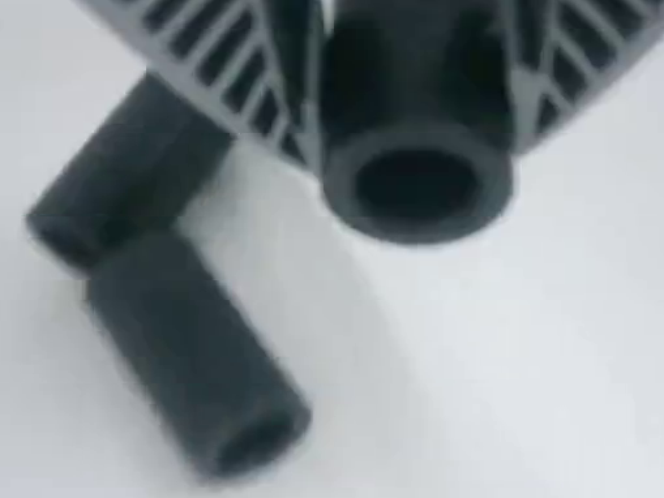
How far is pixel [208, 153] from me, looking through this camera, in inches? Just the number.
6.7
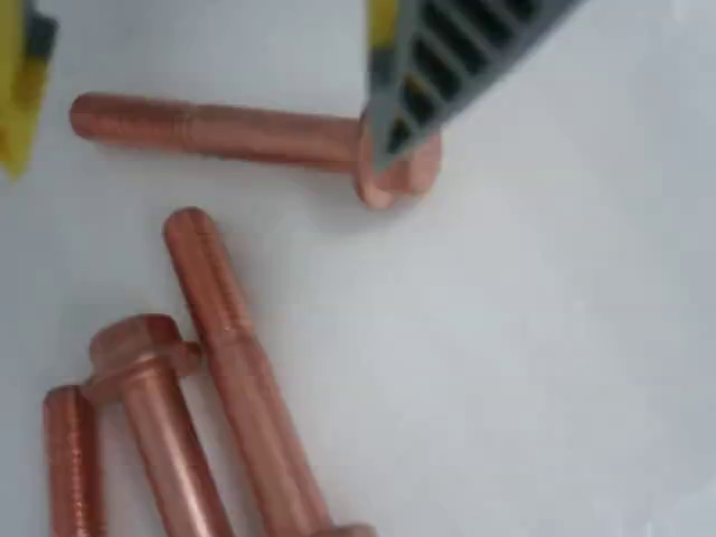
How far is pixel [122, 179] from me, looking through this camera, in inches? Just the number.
6.2
